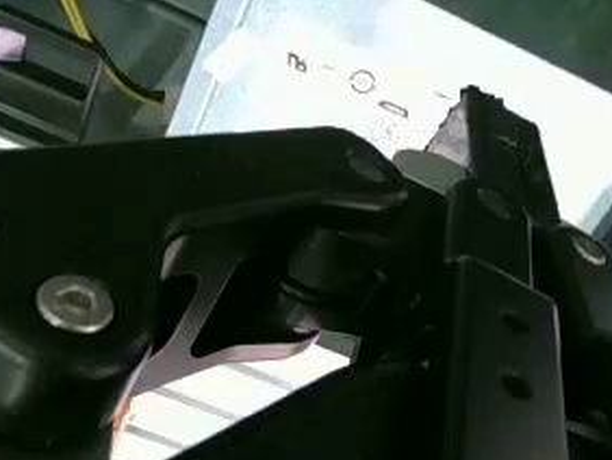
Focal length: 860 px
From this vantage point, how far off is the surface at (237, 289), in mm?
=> 112 mm
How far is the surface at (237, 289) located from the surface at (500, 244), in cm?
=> 3.4 cm
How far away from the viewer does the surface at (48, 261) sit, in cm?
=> 8.3 cm
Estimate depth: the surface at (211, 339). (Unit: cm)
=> 11.1 cm
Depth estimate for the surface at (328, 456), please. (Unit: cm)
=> 7.8 cm
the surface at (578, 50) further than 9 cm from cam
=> yes
